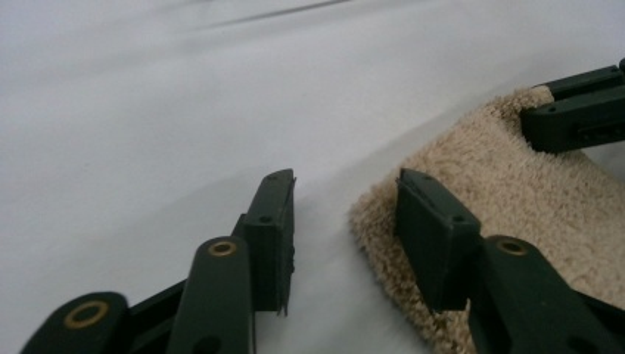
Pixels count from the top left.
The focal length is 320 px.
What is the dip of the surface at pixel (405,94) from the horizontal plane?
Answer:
0°
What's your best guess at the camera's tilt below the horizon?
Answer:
58°
